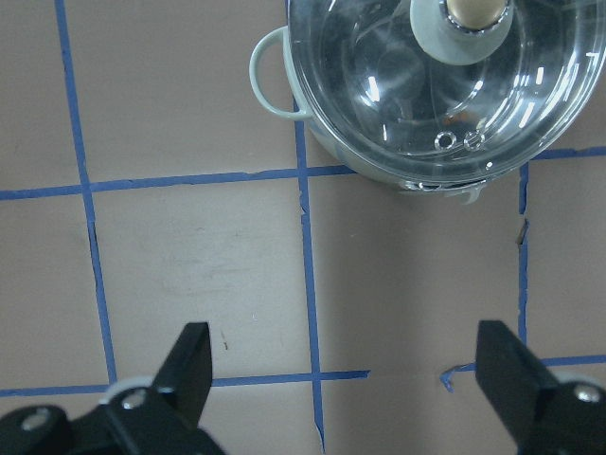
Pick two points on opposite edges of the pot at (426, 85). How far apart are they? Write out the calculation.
True span: about 24.9 cm
Opposite edges: (258, 101), (587, 101)
Apparent span = 587 - 258 = 329 px
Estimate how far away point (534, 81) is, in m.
0.364
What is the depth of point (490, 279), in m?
0.495
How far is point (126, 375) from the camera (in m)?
0.516
